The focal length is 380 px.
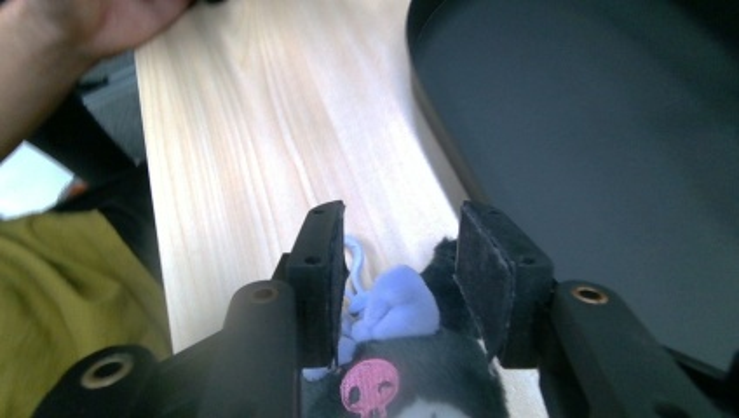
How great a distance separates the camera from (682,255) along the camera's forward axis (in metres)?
0.15

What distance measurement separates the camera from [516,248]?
78 millimetres

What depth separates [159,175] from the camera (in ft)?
0.70

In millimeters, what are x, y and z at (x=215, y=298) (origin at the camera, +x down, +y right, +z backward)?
(43, -73, -181)

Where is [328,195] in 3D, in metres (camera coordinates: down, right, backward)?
(-0.007, -0.020, -0.190)

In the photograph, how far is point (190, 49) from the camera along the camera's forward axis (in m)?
0.25

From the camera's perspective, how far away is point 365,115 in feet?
0.67

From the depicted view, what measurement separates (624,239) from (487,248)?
11.0cm

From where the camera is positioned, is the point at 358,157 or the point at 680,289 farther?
the point at 358,157

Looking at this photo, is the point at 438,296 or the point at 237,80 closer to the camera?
the point at 438,296

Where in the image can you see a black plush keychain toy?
(410, 370)

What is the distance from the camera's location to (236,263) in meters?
0.19

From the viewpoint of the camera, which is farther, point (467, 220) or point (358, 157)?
point (358, 157)

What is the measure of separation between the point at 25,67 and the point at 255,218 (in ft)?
0.67

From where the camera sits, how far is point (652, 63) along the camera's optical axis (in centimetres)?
18.4

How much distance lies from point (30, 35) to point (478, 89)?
0.913 feet

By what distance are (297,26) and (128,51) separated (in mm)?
121

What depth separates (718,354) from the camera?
0.14 meters
